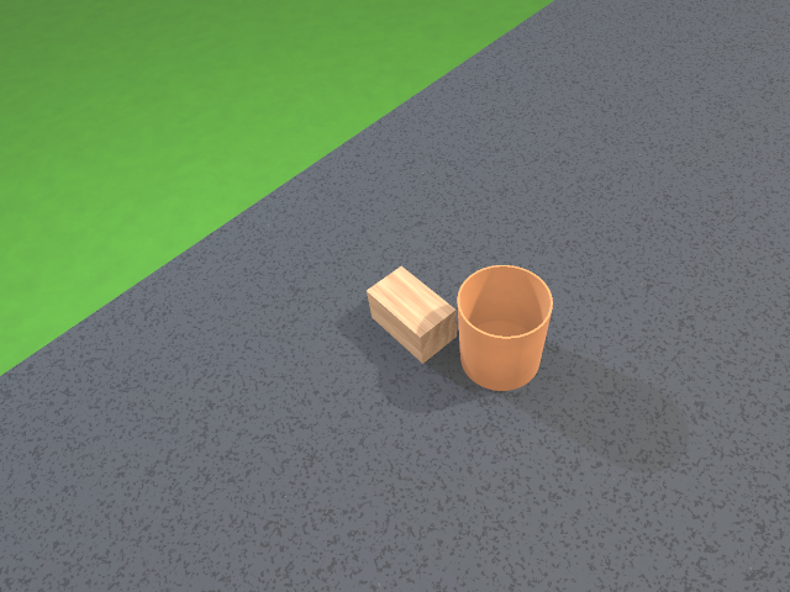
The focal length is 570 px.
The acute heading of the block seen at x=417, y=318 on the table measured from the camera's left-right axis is 49 degrees.
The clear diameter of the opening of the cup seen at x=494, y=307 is 6.4 centimeters.
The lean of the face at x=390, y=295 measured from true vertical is 90 degrees.
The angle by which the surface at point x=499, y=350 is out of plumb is 1 degree.
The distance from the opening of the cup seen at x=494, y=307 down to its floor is 6.5 centimeters.
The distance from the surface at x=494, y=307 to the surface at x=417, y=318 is 6.5 centimeters.
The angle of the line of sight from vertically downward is 39 degrees.
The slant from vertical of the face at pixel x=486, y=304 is 1 degree.
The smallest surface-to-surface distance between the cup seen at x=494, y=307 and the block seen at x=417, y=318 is 0.7 centimeters.
